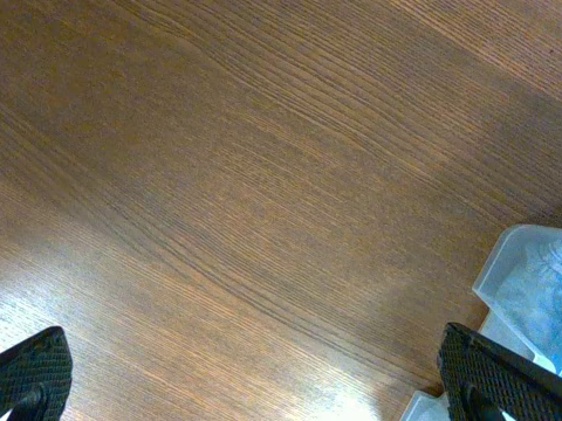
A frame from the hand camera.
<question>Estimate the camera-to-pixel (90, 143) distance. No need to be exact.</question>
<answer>31 cm</answer>
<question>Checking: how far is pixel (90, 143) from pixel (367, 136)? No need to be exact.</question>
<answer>23 cm</answer>
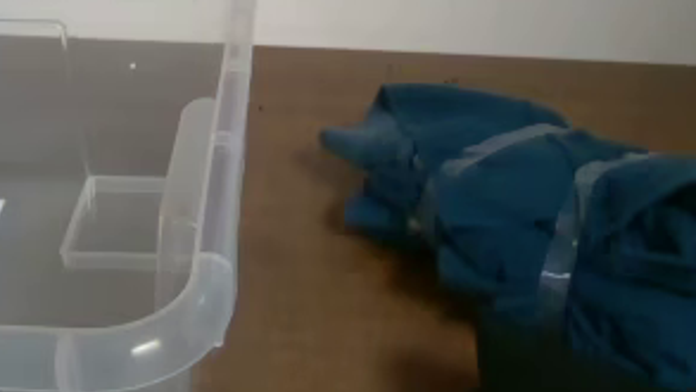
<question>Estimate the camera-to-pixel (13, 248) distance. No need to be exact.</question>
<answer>37 cm</answer>
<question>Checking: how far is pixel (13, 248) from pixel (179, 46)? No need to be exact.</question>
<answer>13 cm</answer>
